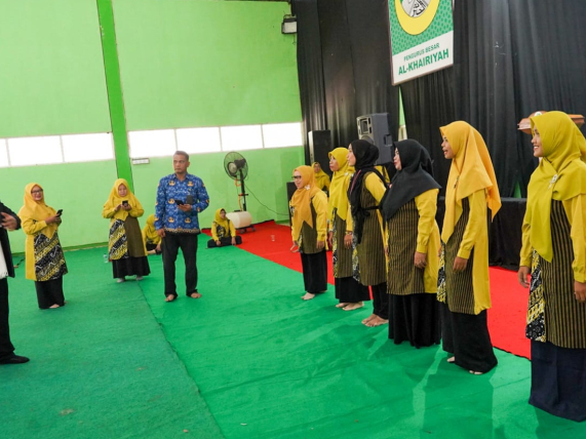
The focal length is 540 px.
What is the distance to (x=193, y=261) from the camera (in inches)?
204

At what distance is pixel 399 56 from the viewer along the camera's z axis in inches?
288

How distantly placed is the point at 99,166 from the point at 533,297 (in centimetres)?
881

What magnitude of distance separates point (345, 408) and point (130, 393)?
124 cm

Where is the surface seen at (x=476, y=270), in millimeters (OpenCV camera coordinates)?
(929, 257, 2654)

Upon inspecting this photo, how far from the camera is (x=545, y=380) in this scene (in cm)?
232

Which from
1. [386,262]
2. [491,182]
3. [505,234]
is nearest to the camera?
[491,182]

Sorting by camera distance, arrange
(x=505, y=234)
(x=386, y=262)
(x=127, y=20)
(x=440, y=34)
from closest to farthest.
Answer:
1. (x=386, y=262)
2. (x=505, y=234)
3. (x=440, y=34)
4. (x=127, y=20)

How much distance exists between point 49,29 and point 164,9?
6.43 ft

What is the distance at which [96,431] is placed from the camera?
8.64 feet

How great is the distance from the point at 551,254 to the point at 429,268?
104cm

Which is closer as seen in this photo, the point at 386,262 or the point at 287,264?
the point at 386,262

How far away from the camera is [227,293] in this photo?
5.28m

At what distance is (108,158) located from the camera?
986cm

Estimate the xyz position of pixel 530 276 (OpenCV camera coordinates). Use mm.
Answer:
(1104, 265, 2427)

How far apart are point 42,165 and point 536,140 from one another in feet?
29.6

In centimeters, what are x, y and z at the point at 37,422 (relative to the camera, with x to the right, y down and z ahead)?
(-128, 102, 281)

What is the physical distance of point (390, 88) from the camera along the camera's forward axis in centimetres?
769

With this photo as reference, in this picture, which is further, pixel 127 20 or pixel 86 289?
pixel 127 20

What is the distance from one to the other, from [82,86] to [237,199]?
3329mm

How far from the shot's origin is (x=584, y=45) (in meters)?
5.83

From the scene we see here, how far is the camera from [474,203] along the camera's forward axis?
103 inches

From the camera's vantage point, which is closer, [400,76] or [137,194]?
[400,76]
